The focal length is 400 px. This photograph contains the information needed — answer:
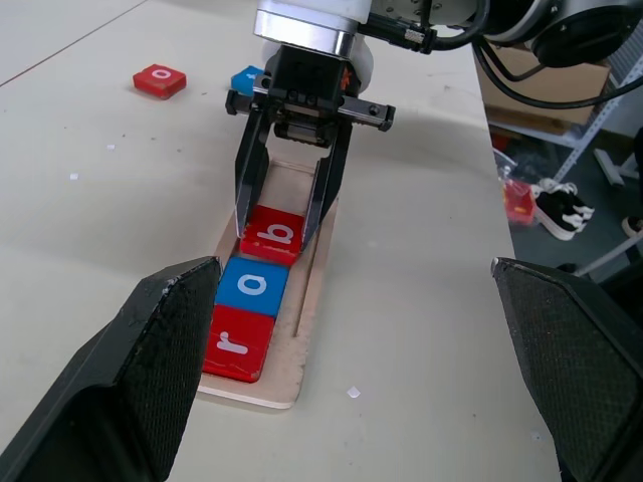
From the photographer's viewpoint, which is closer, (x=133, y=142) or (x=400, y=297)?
(x=400, y=297)

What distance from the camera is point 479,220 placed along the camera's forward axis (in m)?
0.278

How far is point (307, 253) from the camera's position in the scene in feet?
0.722

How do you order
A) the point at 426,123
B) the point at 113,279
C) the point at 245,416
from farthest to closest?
the point at 426,123
the point at 113,279
the point at 245,416

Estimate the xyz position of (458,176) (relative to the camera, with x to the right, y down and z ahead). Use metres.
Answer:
(0.107, -0.052, 0.310)

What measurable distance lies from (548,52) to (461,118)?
100 mm

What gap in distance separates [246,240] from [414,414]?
0.381 feet

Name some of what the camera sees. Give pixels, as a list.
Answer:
- blue tile (248, 77)

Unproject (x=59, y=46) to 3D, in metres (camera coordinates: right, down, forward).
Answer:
(-0.217, -0.162, 0.324)

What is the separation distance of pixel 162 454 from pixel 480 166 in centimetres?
32.0

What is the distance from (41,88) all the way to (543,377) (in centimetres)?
34.7

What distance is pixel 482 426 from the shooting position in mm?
177

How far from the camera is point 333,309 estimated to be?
0.204m

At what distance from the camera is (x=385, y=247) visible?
9.51 inches

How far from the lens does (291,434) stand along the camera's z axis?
160mm

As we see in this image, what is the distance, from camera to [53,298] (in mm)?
178

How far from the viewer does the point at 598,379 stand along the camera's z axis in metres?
0.064

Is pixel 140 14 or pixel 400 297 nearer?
pixel 400 297
